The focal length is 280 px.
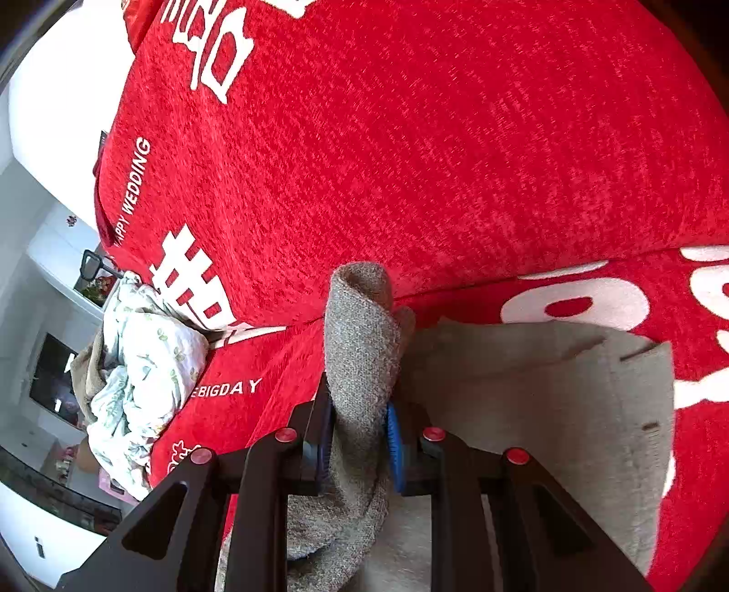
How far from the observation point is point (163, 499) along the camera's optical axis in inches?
1.82

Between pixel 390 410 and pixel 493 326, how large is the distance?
159 mm

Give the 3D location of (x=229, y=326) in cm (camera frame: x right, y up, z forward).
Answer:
(-23.8, -2.9, 48.5)

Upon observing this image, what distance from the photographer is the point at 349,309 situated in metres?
0.103

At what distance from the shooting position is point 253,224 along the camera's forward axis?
270 mm

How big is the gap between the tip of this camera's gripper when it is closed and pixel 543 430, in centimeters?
12.4

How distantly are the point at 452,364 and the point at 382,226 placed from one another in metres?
0.125

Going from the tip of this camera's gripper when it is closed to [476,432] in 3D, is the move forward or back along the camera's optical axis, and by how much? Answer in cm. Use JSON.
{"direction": "forward", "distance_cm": 4.1}

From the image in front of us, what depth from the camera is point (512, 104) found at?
0.105 meters

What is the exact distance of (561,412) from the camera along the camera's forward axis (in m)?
0.136

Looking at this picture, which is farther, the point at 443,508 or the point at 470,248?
the point at 470,248

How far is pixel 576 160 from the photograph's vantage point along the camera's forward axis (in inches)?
4.21

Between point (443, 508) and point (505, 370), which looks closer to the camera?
point (443, 508)

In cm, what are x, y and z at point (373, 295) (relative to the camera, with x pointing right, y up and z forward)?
(0.6, 0.6, 11.1)

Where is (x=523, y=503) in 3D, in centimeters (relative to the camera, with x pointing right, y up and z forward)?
(4.1, -4.8, 4.8)

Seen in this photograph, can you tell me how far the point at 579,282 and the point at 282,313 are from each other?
370mm

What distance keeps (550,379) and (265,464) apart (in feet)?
0.592

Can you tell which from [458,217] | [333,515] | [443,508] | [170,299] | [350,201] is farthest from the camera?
[170,299]

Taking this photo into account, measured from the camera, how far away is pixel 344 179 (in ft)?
0.614

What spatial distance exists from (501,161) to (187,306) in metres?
0.615

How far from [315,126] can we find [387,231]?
9.7 centimetres

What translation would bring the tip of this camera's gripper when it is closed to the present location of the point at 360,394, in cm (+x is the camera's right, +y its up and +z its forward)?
(0.0, 0.7, -3.3)

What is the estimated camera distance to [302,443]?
0.078 meters

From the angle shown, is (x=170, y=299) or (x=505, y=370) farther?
(x=170, y=299)

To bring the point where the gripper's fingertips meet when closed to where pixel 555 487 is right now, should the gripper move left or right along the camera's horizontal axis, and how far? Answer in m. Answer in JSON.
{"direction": "right", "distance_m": 0.052}

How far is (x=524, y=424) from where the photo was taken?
15.0 cm

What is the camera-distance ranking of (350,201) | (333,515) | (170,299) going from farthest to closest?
(170,299) → (350,201) → (333,515)
